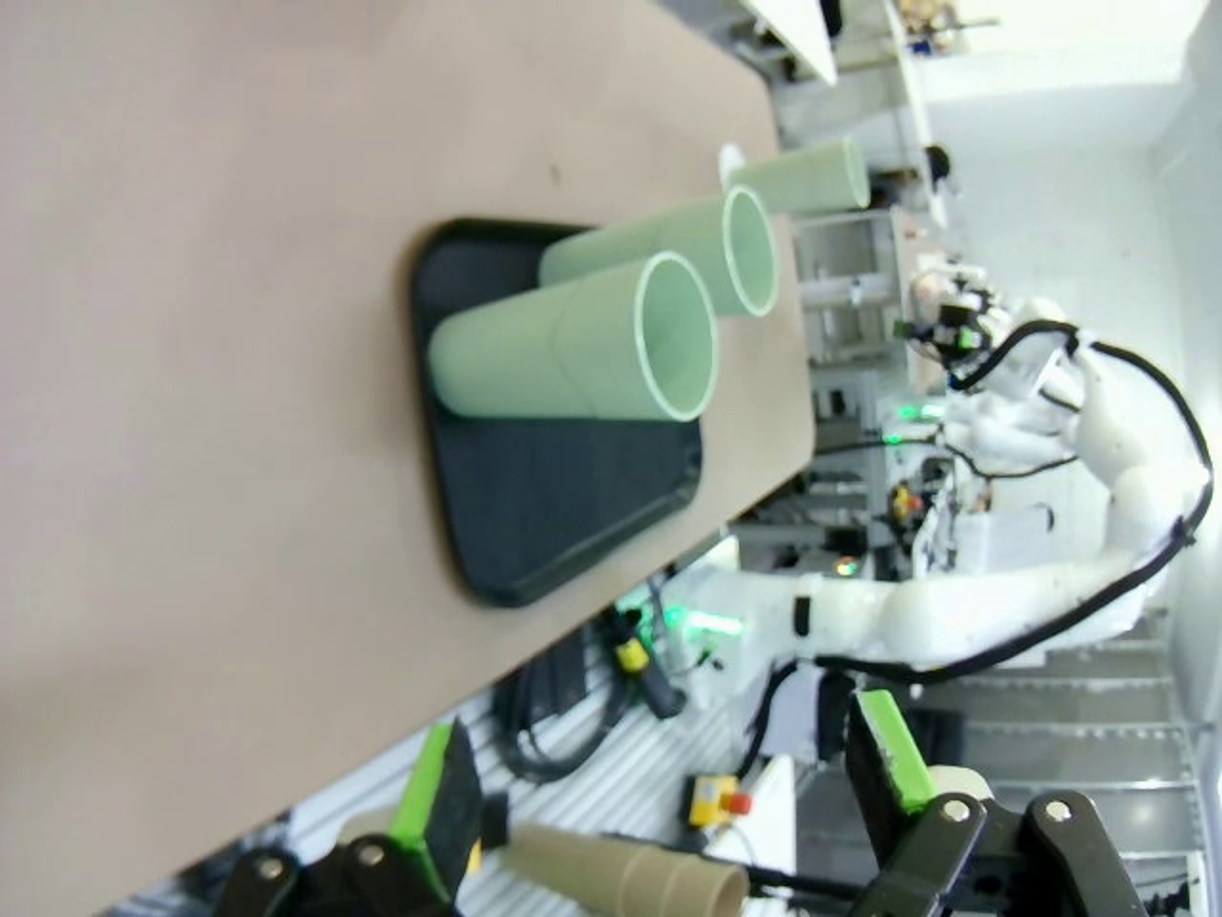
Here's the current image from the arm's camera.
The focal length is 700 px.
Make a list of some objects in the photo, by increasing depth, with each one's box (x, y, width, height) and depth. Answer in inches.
- light green cup: [428, 252, 290, 170]; 12.6 in
- light green cup: [538, 187, 241, 130]; 18.4 in
- black tray: [409, 220, 294, 388]; 19.3 in
- tan cup: [504, 823, 244, 94]; 22.6 in
- light green cup: [731, 138, 140, 76]; 27.6 in

